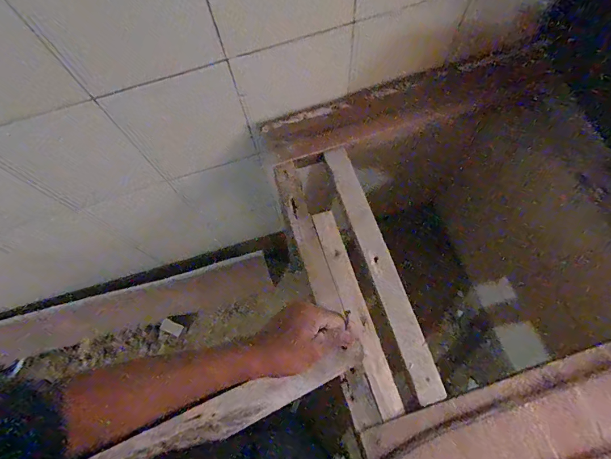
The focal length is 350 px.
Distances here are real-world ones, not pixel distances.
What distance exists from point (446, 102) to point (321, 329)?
1.642 feet

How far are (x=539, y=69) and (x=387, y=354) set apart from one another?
21.47 inches

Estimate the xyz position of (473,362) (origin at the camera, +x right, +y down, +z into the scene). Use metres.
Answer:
(0.236, 0.186, 0.489)

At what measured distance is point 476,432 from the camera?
45.6 centimetres

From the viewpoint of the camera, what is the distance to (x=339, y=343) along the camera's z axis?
441 millimetres

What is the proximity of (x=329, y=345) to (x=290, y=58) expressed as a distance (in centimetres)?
44.1

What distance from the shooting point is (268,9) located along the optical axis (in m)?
0.48

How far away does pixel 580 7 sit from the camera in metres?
0.54

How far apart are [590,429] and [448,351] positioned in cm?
18.9

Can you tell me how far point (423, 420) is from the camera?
469mm

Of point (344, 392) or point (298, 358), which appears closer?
point (298, 358)

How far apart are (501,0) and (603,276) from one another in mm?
472

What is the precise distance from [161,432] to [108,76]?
0.44 m

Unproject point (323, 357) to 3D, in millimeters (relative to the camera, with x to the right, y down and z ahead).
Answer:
(23, 158, 431)

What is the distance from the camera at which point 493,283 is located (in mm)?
556

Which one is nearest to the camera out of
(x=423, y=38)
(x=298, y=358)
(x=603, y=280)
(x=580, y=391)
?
(x=298, y=358)

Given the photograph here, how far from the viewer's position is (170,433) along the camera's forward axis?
13.39 inches

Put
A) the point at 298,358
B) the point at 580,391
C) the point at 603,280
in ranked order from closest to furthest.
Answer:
the point at 298,358, the point at 580,391, the point at 603,280

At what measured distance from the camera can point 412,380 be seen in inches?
19.26

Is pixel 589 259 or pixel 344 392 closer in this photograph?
pixel 344 392

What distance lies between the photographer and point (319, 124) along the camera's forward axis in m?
0.64

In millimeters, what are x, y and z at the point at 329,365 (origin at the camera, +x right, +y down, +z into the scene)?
(30, 172, 441)

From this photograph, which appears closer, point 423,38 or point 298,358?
point 298,358
